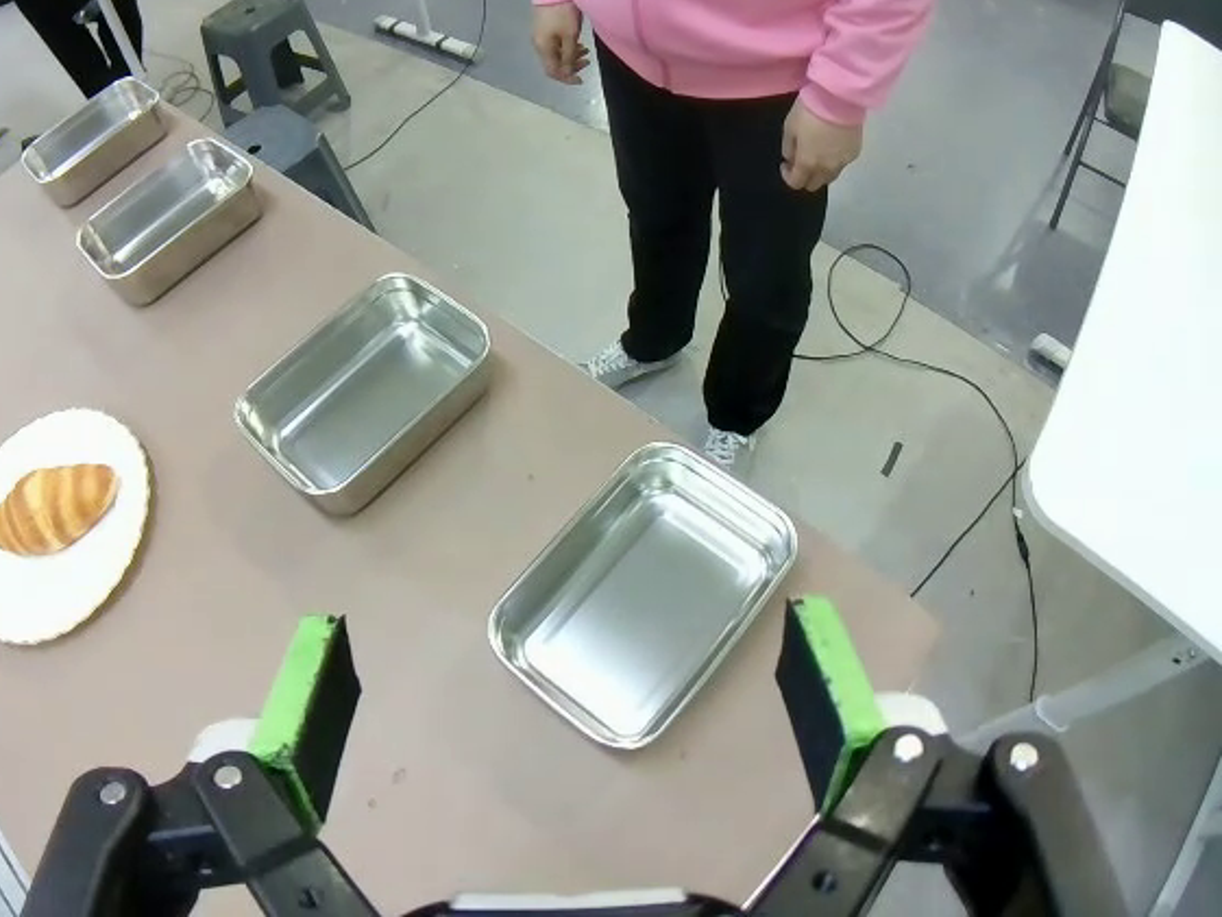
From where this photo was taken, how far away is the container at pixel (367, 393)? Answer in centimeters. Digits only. 62.8
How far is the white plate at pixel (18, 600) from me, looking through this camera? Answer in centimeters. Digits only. 54.5
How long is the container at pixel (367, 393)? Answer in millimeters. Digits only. 189
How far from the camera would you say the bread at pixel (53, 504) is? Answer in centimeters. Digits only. 55.6
